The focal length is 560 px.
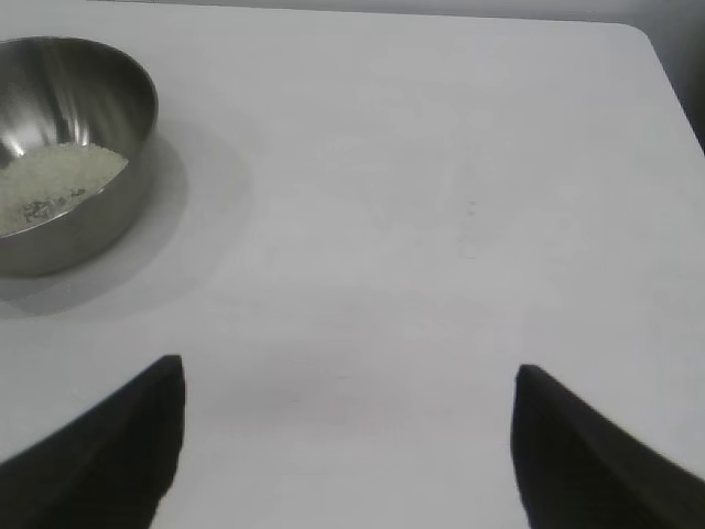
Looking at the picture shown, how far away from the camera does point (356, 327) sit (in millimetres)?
374

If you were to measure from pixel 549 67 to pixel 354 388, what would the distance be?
383mm

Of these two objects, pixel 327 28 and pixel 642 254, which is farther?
pixel 327 28

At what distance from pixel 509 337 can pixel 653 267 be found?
0.410 feet

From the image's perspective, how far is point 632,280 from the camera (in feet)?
1.302

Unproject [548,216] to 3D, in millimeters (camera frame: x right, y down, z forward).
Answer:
(147, -27, 434)

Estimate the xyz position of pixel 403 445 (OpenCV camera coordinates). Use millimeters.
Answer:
(27, 111, 326)

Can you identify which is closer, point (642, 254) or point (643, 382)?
point (643, 382)

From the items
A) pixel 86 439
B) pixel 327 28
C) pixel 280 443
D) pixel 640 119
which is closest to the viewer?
pixel 86 439

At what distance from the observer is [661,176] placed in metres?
0.460

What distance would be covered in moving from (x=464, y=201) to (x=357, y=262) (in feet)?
0.340

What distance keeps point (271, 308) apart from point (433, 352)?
4.42 inches

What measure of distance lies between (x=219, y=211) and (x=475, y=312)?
20.8 cm

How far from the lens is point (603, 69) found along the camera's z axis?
1.804 feet

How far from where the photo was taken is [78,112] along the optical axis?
46.6cm

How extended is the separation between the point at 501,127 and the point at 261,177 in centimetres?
21.4

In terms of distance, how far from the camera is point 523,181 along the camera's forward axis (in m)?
0.458

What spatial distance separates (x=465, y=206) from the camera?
0.441m

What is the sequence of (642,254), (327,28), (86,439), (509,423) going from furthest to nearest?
(327,28) → (642,254) → (509,423) → (86,439)

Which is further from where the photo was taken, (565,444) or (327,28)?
(327,28)

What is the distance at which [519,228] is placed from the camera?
42.6 cm

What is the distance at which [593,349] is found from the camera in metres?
0.363

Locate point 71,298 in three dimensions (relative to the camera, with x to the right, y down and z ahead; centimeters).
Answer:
(-19.4, 3.1, 38.9)
